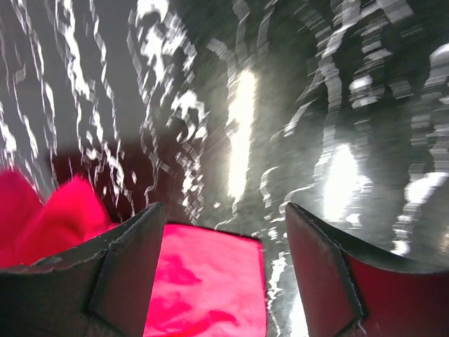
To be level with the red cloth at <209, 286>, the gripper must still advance 2.4 cm.
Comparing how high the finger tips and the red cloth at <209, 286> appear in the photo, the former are higher.
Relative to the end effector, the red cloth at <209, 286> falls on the left.
